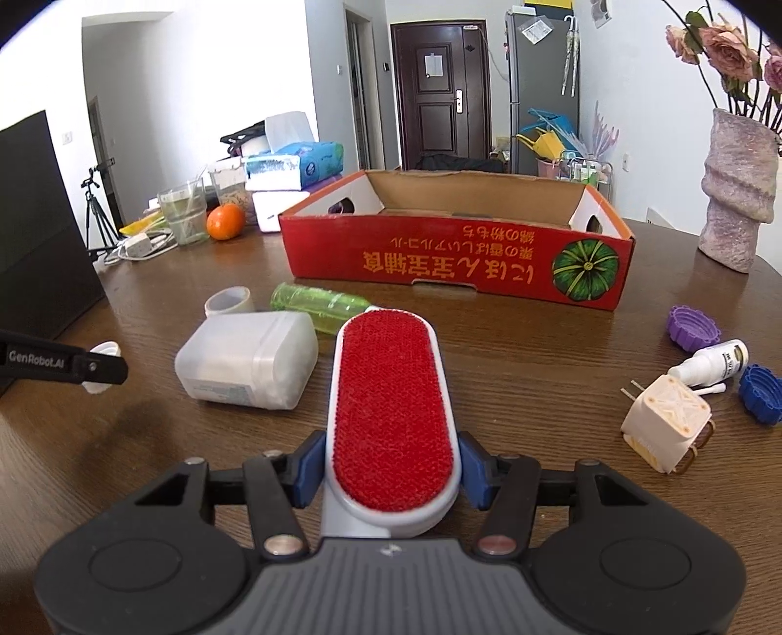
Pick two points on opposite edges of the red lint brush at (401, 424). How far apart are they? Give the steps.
Physical span ≈ 4.7 cm
Edge pixels: (327, 420), (455, 428)
Span in pixels = √((455 − 327)² + (428 − 420)²) = 128 px
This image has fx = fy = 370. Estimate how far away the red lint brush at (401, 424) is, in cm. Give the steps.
Depth = focal length × physical span / span in pixels = 370 × 4.7 / 128 = 13.6 cm
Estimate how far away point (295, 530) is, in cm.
6.1
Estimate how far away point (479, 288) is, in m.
0.313
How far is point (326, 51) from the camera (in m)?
2.158
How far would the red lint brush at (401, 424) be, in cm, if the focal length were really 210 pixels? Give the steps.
Depth = focal length × physical span / span in pixels = 210 × 4.7 / 128 = 7.7 cm
